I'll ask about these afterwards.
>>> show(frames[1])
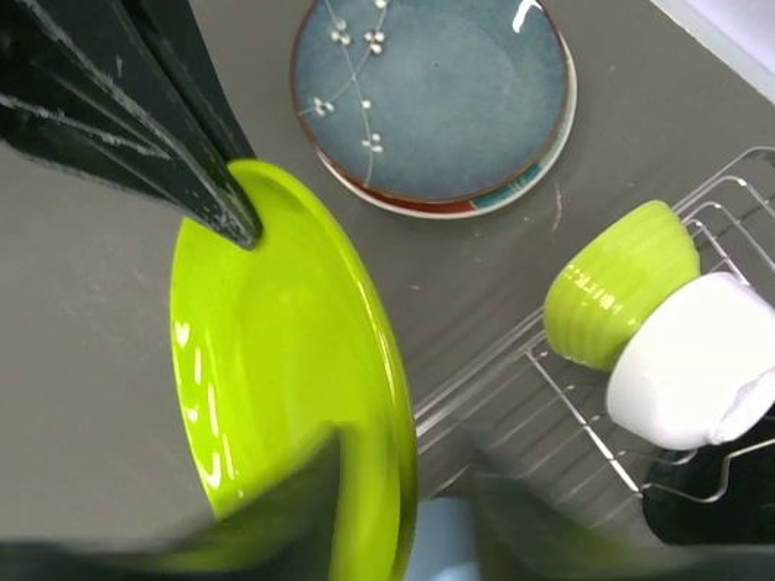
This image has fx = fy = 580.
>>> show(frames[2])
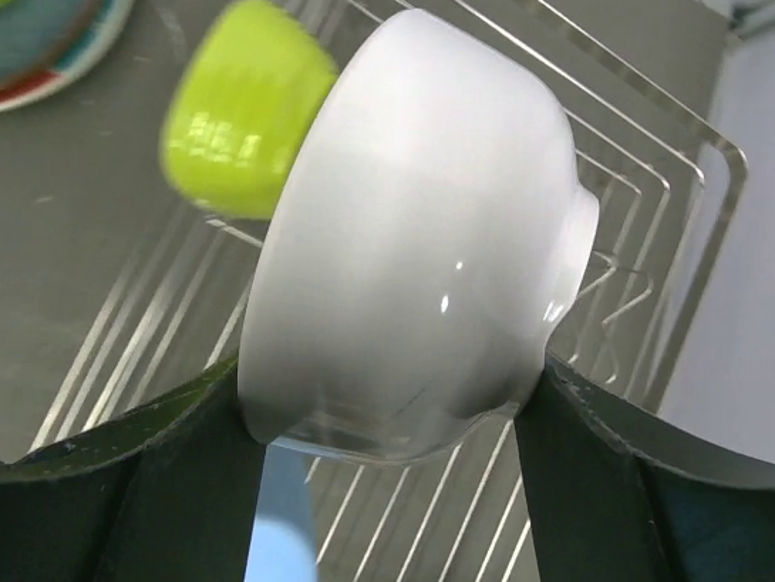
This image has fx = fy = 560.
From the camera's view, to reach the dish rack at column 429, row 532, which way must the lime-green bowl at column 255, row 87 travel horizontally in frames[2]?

right

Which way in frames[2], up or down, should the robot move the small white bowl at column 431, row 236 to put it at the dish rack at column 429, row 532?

down

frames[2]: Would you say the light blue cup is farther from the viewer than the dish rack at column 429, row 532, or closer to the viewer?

closer

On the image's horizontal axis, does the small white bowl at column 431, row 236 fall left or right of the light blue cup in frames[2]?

right

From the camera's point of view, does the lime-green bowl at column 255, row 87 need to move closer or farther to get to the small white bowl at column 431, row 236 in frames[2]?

closer

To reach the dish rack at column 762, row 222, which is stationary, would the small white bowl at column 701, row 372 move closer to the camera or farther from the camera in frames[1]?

farther

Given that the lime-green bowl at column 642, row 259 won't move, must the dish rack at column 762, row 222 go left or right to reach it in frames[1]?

left

